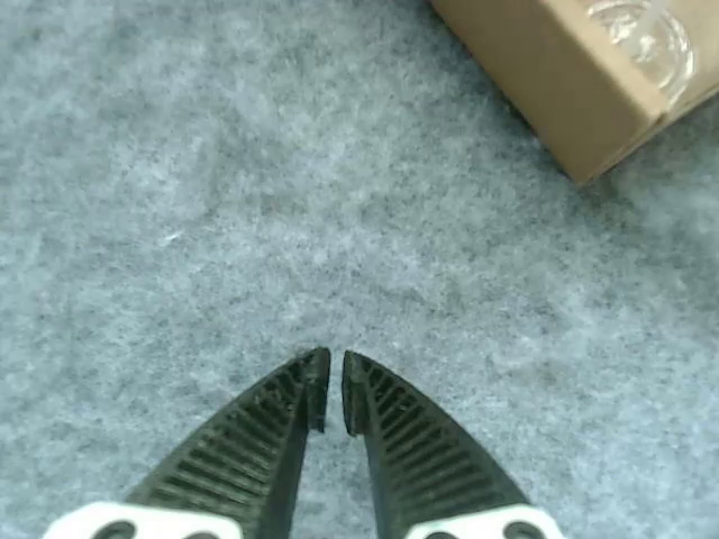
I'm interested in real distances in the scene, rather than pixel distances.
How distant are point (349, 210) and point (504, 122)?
0.051 m

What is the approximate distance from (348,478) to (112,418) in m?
0.066

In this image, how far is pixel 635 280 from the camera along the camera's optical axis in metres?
0.138

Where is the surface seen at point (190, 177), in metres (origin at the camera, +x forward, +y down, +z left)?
(0.146, -0.026, 0.052)

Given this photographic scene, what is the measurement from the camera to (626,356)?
13.6 cm

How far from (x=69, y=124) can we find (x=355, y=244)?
9.2cm

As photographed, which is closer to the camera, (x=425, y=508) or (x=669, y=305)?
(x=425, y=508)

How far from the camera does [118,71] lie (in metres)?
0.151

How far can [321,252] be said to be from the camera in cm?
14.1

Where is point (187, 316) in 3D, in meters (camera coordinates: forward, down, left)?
(0.140, 0.013, 0.052)

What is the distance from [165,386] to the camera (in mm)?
138

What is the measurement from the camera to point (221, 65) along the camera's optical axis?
0.491 ft

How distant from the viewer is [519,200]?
142 millimetres

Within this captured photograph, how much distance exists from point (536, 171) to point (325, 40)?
0.237ft

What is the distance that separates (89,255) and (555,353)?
0.132 m

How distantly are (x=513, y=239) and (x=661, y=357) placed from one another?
0.162 ft

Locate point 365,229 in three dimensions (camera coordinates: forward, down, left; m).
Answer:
(0.142, -0.011, 0.002)

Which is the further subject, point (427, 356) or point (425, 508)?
point (427, 356)

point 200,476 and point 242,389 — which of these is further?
point 242,389

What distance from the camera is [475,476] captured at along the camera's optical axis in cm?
8.7

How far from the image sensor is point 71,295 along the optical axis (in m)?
0.142
